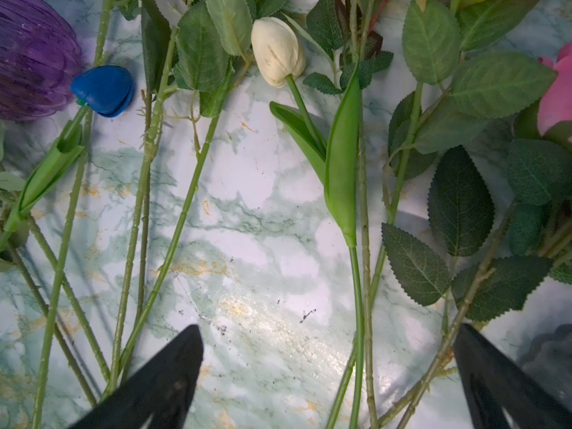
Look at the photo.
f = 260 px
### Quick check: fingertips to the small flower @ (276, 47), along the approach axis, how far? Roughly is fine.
14 centimetres forward.

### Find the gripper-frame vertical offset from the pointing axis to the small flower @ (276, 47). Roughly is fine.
Approximately 9 centimetres up.

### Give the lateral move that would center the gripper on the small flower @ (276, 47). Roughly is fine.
Roughly 3 centimetres left.

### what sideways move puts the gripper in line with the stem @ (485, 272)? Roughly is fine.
Roughly 10 centimetres right.

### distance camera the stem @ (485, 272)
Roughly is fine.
It's 16 centimetres away.

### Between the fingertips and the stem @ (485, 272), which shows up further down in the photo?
The fingertips are further down in the photo.

